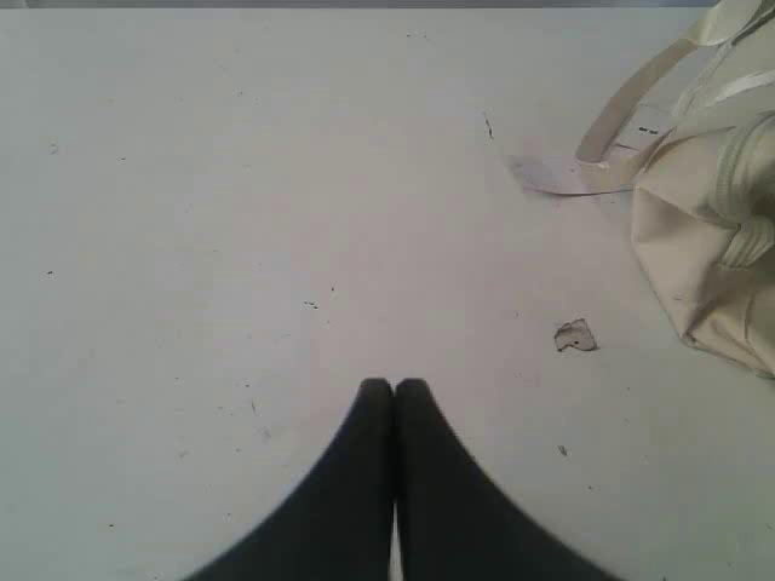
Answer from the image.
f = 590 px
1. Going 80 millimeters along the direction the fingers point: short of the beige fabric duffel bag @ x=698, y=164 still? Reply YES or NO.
YES.
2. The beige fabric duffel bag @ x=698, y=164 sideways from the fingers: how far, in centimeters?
Right 14.3 centimeters.
